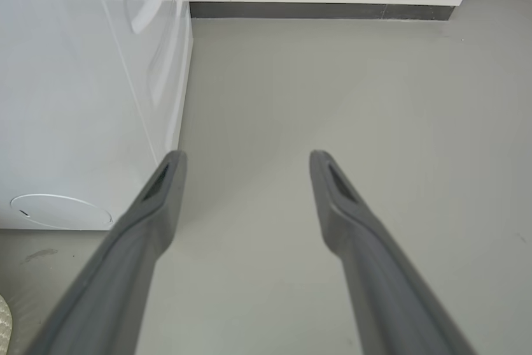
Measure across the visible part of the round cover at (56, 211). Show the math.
Actual size ≈ 11.9 cm
Edges: (12, 208), (110, 216)
Size in pixels = √((110 − 12)² + (216 − 208)²) = 98 px
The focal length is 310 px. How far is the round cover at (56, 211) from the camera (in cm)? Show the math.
Distance from the camera = focal length × actual size ÷ size in pixels = 310 × 11.9 ÷ 98 = 37.6 cm
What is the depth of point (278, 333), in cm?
39.6
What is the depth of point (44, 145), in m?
0.28
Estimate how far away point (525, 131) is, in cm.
59.9
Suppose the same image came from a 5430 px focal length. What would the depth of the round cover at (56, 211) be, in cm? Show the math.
Distance from the camera = focal length × actual size ÷ size in pixels = 5430 × 11.9 ÷ 98 = 659.4 cm
